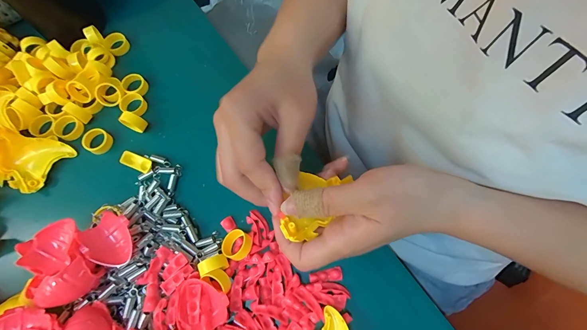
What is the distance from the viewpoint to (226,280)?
0.25 meters

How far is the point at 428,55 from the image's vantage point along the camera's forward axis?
20.5 cm

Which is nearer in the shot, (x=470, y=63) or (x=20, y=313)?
(x=470, y=63)

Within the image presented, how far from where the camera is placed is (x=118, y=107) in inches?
12.67

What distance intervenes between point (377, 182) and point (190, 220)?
0.18m

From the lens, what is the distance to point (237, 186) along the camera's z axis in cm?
21.8

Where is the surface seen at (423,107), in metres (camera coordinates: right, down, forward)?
(0.099, -0.044, 0.222)

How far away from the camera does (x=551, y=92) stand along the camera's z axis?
6.35 inches

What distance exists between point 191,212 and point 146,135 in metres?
0.10

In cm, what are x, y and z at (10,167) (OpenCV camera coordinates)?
(-28.0, 0.2, 29.0)

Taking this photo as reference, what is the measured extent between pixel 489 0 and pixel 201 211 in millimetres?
272

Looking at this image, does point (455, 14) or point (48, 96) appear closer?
point (455, 14)

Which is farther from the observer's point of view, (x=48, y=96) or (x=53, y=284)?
(x=48, y=96)

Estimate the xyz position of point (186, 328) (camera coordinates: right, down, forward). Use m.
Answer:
(-0.086, 0.130, 0.232)

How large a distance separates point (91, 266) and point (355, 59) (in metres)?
0.30

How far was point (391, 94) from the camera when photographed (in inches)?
9.97

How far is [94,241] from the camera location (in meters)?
0.25

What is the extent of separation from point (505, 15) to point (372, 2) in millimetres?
109

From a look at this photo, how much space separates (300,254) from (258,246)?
6.7 centimetres

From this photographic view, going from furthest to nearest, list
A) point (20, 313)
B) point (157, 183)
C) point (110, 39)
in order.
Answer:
point (110, 39) > point (157, 183) > point (20, 313)

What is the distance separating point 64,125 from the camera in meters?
0.32

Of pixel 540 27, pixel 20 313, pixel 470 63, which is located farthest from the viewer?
pixel 20 313

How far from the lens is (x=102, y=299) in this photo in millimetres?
244
